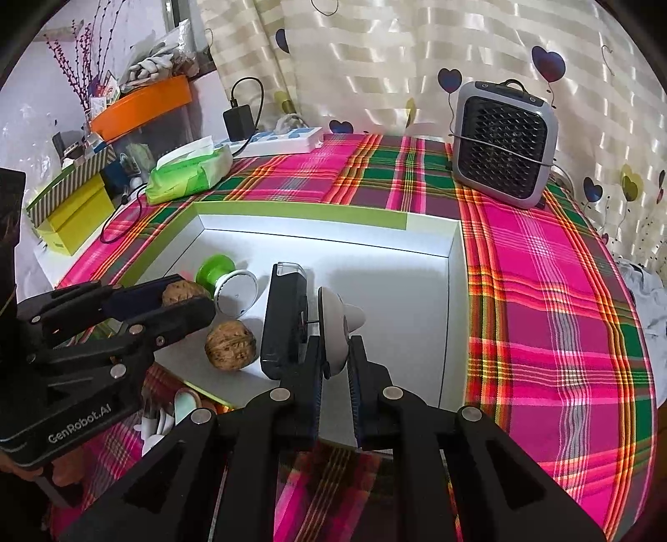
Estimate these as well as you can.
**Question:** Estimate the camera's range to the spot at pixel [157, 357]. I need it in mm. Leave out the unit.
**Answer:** 150

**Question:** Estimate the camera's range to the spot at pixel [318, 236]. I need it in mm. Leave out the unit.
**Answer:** 208

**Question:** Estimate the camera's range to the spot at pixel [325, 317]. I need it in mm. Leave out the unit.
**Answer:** 113

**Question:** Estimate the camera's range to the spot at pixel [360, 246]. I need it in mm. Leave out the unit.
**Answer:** 202

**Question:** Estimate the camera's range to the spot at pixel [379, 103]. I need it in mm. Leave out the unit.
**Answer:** 370

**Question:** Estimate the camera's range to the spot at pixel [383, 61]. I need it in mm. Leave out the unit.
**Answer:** 304

